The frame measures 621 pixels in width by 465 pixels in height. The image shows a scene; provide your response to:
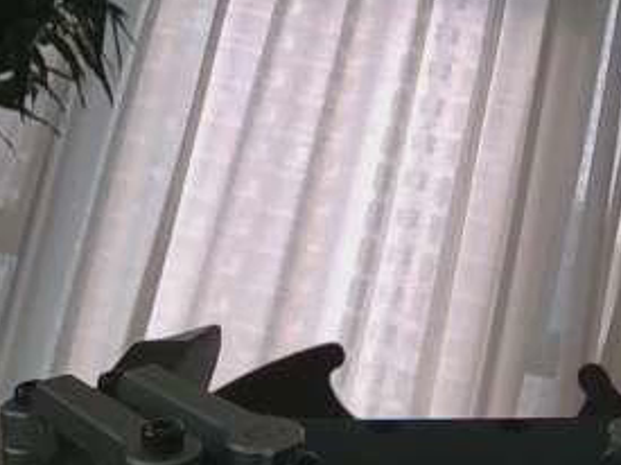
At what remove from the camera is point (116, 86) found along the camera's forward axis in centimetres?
250.0

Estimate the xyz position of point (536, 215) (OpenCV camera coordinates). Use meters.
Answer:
(0.633, -0.048, 2.462)

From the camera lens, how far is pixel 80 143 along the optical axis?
99.69 inches

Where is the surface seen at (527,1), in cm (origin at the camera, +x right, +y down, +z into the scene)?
(62.9, -67.2, 249.5)

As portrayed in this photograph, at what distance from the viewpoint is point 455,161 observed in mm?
2480

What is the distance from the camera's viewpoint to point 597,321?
96.04 inches

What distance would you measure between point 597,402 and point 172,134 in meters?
1.345

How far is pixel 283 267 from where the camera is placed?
2.485 m

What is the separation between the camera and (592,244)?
245.2 cm

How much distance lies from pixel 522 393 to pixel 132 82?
138.6 cm

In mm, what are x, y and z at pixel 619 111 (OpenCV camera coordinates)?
(885, -344, 2467)

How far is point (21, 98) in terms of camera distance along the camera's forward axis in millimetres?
1887

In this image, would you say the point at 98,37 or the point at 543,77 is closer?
the point at 98,37

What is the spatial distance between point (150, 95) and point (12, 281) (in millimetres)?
628

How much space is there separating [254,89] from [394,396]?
3.060ft

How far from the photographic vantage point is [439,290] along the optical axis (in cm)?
246.1

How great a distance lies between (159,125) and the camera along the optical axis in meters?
2.522

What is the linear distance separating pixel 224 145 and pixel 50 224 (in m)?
0.522

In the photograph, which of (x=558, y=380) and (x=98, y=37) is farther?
(x=558, y=380)

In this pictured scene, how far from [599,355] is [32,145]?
5.480 ft
